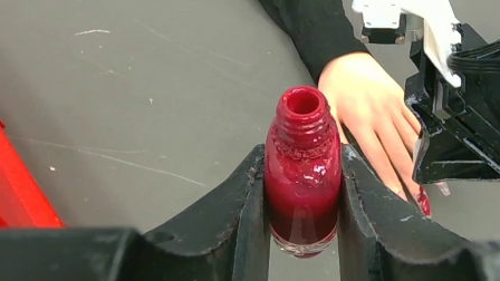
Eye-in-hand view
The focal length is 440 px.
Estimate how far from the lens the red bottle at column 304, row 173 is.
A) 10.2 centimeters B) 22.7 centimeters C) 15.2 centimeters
A) 10.2 centimeters
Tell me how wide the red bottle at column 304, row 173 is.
1.9 centimeters
